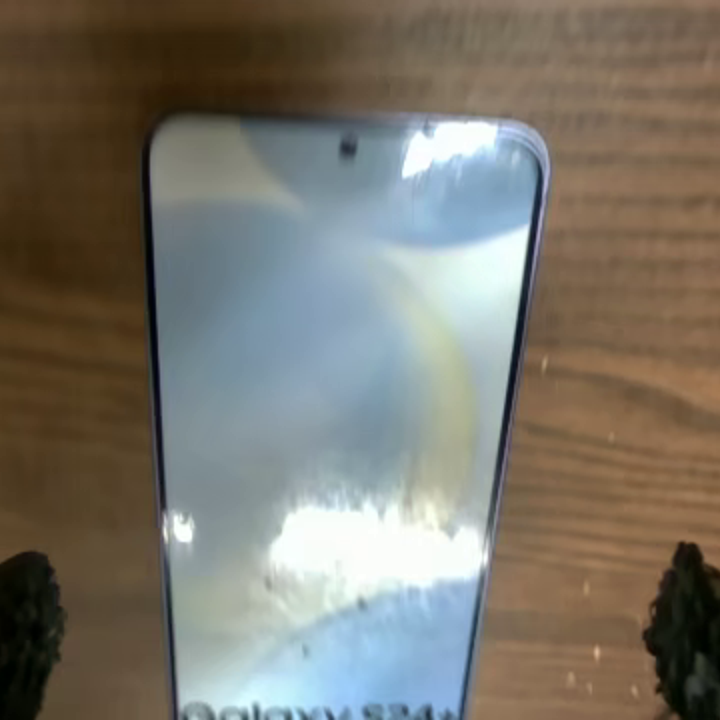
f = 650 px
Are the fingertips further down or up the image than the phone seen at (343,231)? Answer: Down.
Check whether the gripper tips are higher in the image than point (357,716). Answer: Yes.
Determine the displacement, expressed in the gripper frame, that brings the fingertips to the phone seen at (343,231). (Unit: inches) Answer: 0.2 inches left, 1.5 inches up and 2.3 inches forward.
